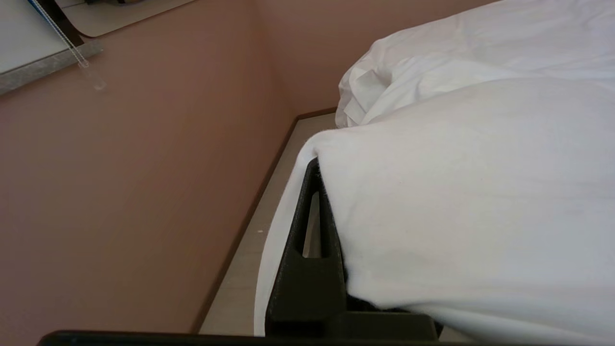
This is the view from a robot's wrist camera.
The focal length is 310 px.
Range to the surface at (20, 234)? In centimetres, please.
78.5 centimetres
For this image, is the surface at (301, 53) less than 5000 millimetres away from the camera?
Yes
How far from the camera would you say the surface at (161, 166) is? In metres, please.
1.212 metres
